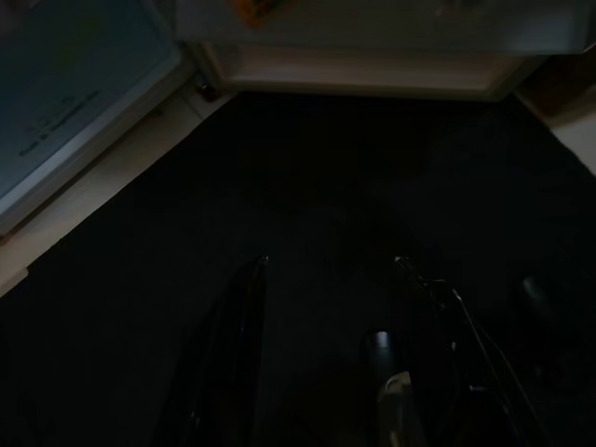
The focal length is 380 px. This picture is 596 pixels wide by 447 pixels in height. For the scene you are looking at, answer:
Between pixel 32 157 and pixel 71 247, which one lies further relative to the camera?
pixel 71 247

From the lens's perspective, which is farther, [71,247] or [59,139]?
[71,247]

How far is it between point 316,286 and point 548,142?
0.482 m

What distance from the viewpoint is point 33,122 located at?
0.547 m

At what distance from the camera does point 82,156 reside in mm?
641

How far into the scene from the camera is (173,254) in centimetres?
66.7

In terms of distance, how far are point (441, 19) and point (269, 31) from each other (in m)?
0.164

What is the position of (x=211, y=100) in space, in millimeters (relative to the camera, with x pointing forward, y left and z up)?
(696, 165, 225)

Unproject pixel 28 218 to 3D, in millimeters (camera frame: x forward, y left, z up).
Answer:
(678, 494, 5)

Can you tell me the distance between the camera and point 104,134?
0.635 metres

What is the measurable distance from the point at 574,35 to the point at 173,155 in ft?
1.962

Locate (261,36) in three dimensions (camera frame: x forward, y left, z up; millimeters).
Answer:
(373, 39, 184)

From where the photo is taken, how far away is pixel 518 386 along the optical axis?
0.063 m

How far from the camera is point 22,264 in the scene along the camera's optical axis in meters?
0.669

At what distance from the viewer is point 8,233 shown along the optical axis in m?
0.675

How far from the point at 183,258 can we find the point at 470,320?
639 mm

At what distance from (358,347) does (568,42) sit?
492 millimetres

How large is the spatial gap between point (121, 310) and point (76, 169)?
0.259m

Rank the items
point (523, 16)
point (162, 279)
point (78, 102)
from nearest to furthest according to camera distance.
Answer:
point (523, 16) < point (78, 102) < point (162, 279)

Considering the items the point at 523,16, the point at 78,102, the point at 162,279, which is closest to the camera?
the point at 523,16

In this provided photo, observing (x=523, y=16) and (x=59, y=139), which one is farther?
(x=59, y=139)

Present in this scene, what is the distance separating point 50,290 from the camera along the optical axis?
0.664 meters

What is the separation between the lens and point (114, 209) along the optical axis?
26.81 inches
